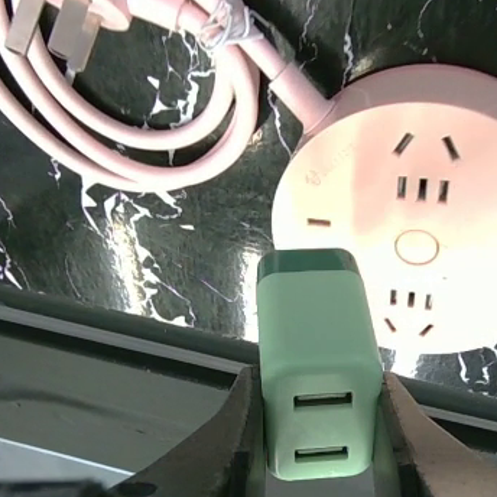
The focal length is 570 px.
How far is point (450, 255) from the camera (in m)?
0.186
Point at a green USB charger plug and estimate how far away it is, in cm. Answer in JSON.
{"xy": [318, 348], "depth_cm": 12.1}
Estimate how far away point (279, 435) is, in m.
0.126
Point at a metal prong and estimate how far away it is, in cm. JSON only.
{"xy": [71, 19], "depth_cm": 15.5}
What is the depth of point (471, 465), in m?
0.086
